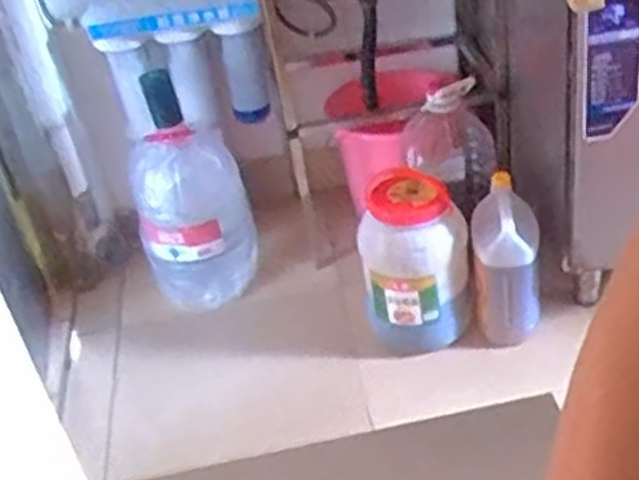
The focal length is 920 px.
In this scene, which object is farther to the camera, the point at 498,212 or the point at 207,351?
the point at 207,351

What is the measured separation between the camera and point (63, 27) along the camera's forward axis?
75.96 inches

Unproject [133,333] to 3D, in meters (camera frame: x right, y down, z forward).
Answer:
(-0.398, 0.201, 2.027)

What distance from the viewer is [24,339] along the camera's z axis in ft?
6.656

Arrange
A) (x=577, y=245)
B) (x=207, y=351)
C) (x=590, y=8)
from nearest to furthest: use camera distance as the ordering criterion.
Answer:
(x=590, y=8) < (x=577, y=245) < (x=207, y=351)

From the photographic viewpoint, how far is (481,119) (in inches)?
79.10

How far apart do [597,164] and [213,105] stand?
0.813 m

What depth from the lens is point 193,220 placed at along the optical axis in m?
1.997

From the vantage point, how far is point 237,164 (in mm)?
2050

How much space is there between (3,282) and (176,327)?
361 mm

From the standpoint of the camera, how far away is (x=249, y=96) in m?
2.025

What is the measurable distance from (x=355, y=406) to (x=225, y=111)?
68.9 cm

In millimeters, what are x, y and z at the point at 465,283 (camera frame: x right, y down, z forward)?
(289, 87, 1793)

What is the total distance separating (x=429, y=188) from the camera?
1750 mm

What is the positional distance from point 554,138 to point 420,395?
62.4 centimetres

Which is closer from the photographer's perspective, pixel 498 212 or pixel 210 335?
pixel 498 212

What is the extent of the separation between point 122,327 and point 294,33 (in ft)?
2.393

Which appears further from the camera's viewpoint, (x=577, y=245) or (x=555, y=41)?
(x=555, y=41)

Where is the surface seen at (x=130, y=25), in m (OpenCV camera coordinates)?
(-0.387, -0.443, 1.967)

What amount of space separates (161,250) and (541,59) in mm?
930

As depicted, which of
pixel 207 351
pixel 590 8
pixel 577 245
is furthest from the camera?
pixel 207 351

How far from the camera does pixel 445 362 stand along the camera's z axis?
181.2cm

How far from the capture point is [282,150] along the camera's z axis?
2.163m
